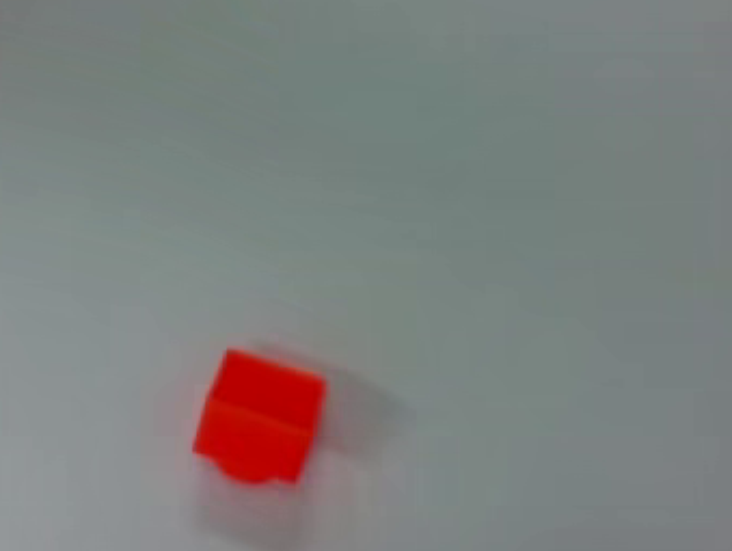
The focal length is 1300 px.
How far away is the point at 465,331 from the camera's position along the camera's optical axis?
19.6 cm

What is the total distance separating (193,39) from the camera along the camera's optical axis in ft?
0.656

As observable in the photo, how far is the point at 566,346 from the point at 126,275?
0.218ft

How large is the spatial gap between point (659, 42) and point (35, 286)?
4.05 inches

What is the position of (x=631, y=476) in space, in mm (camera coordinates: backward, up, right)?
(-195, -29, 39)

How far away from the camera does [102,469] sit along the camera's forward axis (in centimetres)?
18.7

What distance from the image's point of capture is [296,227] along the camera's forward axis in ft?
0.644

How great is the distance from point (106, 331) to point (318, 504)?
0.040m

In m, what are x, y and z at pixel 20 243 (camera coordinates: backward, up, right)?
(-0.192, 0.005, -0.051)

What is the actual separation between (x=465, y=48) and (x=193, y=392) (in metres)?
0.068

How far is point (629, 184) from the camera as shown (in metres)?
0.202

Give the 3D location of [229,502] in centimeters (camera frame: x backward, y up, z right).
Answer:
(-18.8, -3.3, -2.0)

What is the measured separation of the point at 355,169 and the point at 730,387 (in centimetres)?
6.4

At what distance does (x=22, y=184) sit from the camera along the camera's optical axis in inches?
7.62

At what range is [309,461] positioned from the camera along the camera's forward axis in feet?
0.624

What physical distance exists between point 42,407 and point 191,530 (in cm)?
2.8

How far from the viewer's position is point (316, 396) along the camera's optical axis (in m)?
0.185

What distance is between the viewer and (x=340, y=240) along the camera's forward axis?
19.7 cm
